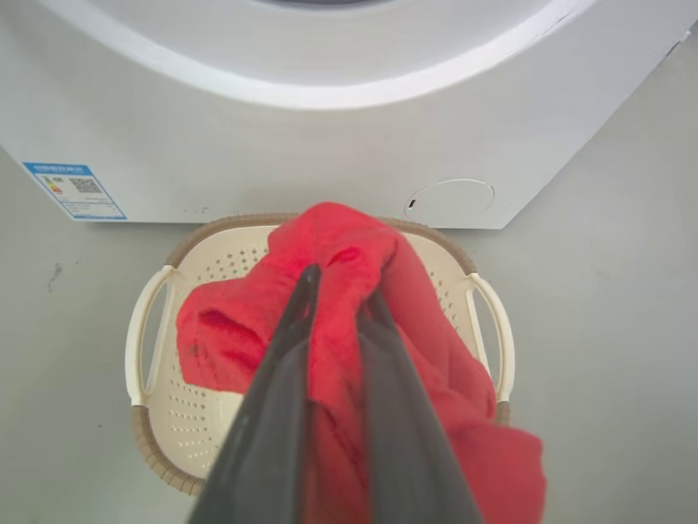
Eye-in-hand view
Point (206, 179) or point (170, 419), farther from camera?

point (206, 179)

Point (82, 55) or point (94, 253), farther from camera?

point (94, 253)

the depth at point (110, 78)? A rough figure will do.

283 millimetres

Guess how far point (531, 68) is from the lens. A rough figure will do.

296 millimetres

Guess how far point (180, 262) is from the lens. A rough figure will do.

330 millimetres

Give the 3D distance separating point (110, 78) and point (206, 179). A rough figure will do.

139 millimetres

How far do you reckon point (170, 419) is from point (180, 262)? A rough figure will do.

137 millimetres

